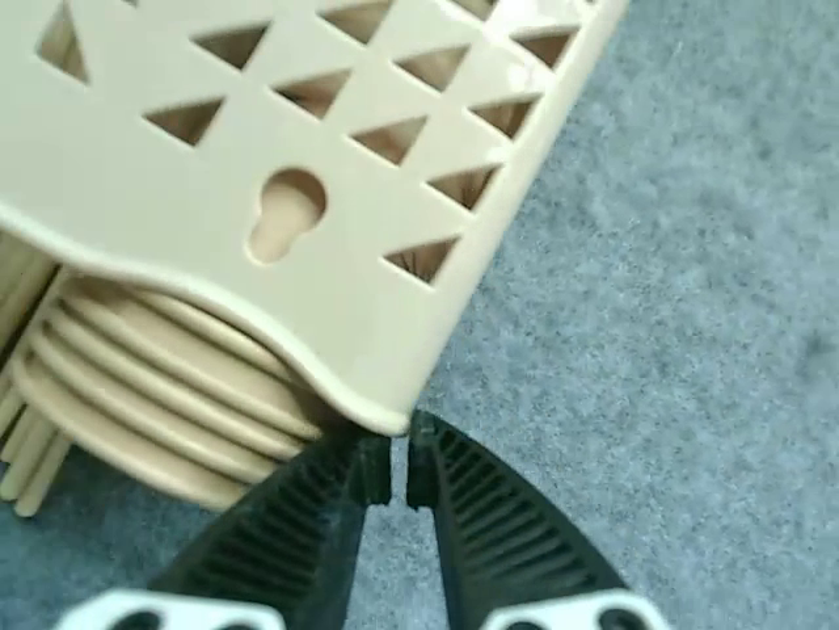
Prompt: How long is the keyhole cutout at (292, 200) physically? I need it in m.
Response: 0.018 m

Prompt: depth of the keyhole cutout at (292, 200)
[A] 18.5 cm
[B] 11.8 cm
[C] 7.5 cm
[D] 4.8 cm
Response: [B]

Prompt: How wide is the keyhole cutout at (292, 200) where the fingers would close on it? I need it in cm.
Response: 1.1 cm

